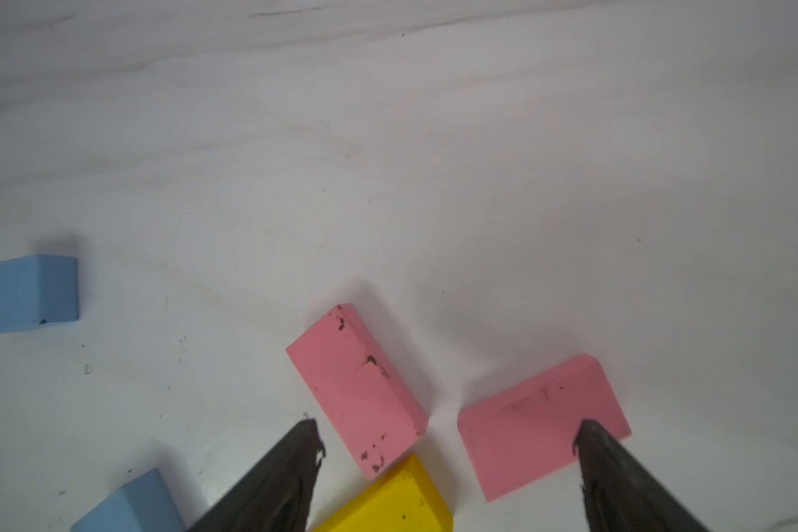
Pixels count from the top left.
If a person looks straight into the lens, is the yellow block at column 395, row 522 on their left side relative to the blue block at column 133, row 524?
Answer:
yes
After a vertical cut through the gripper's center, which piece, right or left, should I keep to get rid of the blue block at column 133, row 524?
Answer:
right
